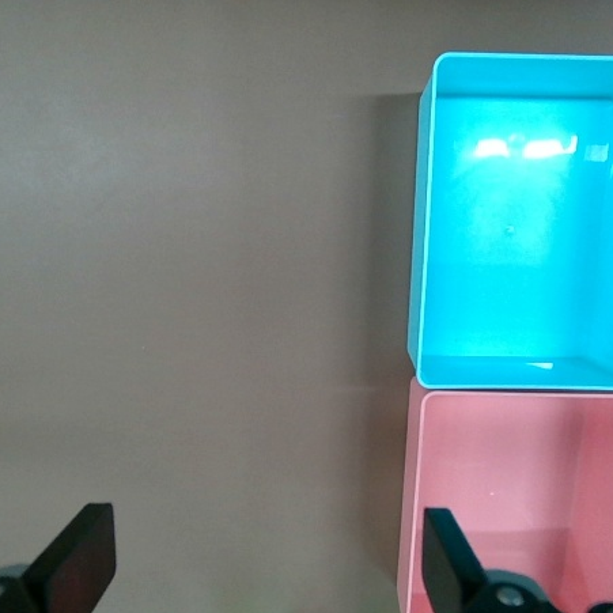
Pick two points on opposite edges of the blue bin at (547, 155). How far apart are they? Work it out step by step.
Actual span: about 32.3 cm
Edges: (540, 388), (556, 56)
Span in the image = sqrt((556 - 540)^2 + (388 - 56)^2) = 332 px
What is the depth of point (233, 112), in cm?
58.2
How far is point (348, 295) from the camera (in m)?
0.620
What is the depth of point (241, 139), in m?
0.587
